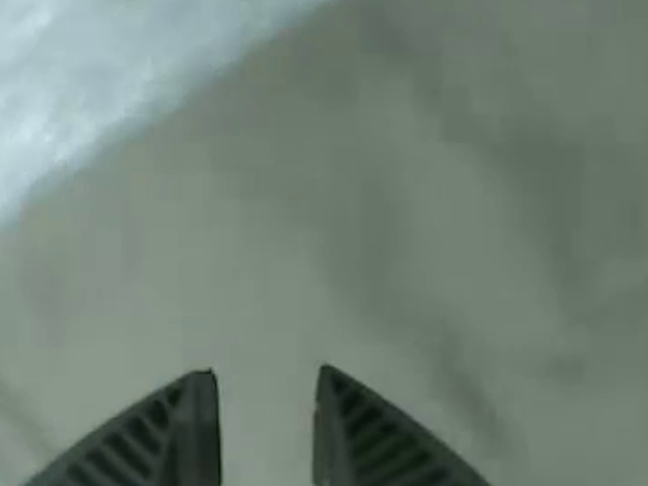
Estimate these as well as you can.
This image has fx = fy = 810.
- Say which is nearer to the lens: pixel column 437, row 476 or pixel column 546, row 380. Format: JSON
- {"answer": "pixel column 437, row 476"}
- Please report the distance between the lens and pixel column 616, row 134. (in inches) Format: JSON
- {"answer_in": 8}
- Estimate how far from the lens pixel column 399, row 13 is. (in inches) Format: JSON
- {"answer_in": 8}
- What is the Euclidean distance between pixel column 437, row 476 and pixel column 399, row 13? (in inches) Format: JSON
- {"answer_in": 5}
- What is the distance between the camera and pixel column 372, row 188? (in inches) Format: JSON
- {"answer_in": 8}
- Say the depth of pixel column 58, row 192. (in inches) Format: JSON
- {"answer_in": 8}
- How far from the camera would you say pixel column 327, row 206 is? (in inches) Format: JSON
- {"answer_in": 8}
